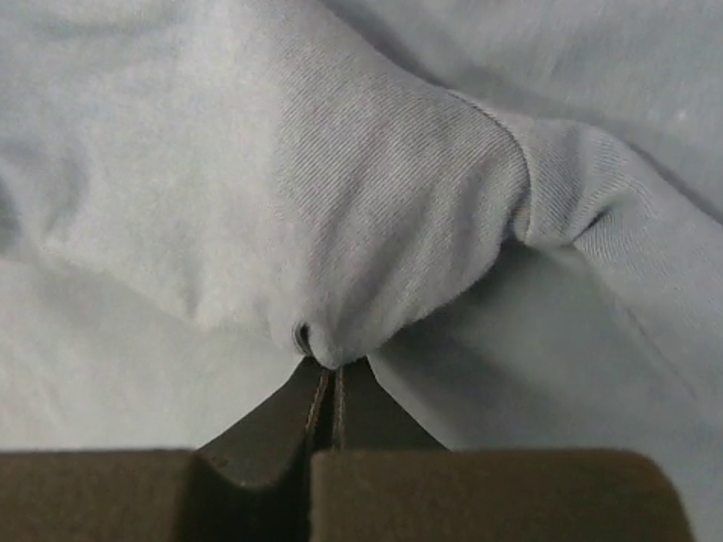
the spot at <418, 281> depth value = 4 inches
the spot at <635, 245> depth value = 4 inches
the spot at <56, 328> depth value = 10 inches
